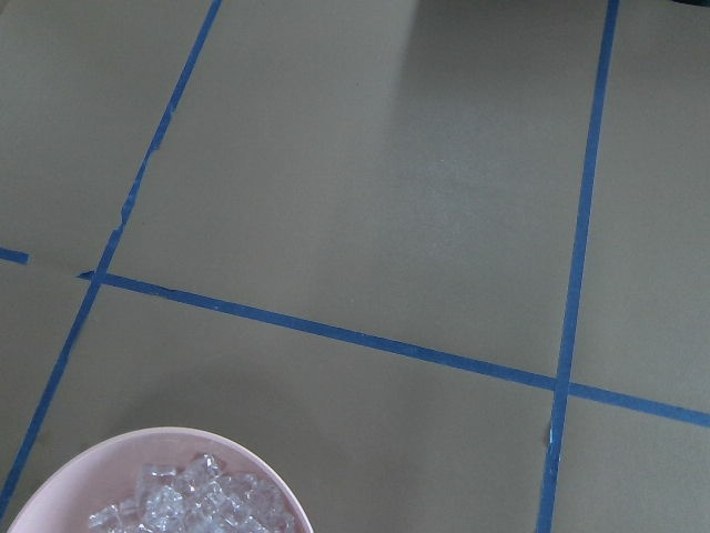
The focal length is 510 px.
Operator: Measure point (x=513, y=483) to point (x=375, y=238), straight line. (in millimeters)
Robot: 222
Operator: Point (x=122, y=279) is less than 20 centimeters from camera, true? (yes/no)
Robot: No.
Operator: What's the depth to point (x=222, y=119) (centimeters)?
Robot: 50.1
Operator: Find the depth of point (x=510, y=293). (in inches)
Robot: 16.8
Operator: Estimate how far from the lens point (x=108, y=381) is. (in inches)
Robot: 16.7
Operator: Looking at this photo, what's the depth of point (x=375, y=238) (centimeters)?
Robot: 45.0
